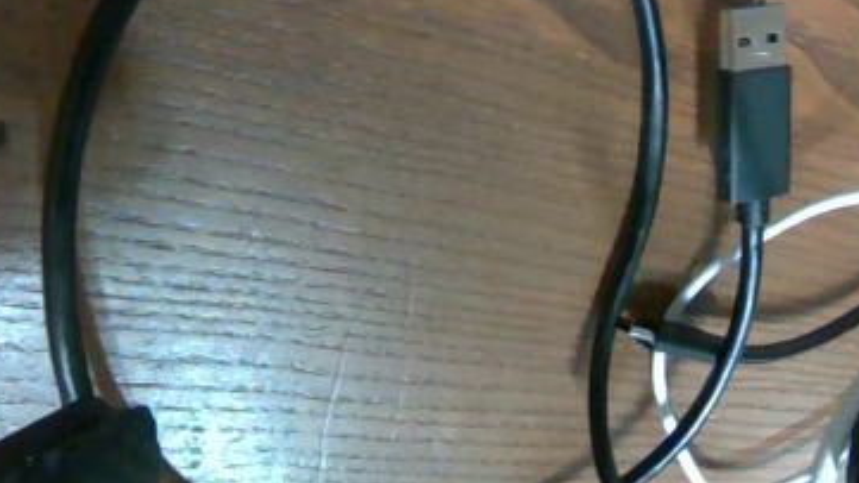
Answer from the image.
The longest visible dimension of the USB plug is 4.2 centimeters.
The camera's distance to the USB plug comes out to 16.3 centimeters.
